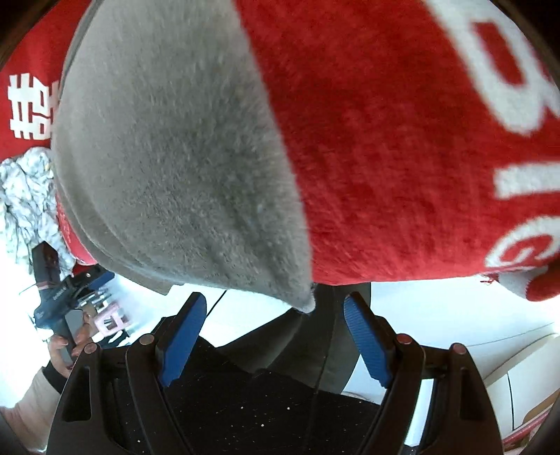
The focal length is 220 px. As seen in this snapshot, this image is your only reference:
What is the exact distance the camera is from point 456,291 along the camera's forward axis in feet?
1.398

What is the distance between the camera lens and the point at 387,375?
2.43 inches

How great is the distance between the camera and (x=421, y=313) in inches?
19.64

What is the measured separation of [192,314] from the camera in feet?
0.331

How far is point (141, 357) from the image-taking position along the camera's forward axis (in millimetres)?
60

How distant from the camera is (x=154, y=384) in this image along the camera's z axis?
5.0 centimetres

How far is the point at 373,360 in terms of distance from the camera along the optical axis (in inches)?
2.95

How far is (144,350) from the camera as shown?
0.064 meters
